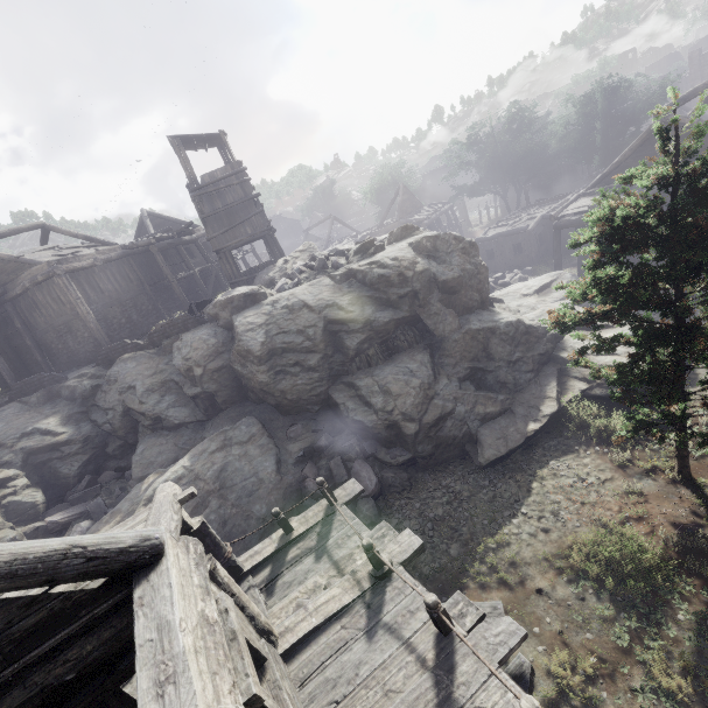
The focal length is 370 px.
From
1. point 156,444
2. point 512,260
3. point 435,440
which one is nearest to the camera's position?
point 435,440

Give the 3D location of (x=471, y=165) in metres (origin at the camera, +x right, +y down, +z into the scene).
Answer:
(13.47, -21.61, 43.37)

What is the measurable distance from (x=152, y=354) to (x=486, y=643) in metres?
18.0

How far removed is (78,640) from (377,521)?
8076 millimetres

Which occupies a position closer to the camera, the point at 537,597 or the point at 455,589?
the point at 537,597

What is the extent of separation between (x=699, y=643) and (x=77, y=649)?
366 inches

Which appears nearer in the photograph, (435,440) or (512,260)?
(435,440)

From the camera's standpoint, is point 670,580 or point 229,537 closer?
point 670,580

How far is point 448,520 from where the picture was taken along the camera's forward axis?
10.2 metres

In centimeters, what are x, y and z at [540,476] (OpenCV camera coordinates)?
(531, 349, 1063)

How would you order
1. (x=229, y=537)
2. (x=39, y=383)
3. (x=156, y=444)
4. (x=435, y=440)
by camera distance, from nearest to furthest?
(x=229, y=537) → (x=435, y=440) → (x=156, y=444) → (x=39, y=383)

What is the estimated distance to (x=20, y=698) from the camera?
3625 mm

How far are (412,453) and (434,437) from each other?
887mm

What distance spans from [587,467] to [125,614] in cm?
1107

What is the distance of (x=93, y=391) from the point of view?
60.6 feet

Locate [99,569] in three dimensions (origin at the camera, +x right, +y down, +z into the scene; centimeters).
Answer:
(-258, 219, 370)

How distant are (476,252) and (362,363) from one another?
23.5ft

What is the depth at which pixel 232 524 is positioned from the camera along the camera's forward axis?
437 inches

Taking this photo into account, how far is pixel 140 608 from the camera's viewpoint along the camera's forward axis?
349 cm

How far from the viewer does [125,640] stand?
4083mm

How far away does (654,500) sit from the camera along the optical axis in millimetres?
8939

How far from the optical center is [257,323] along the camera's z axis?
14.0m

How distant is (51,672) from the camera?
3745mm
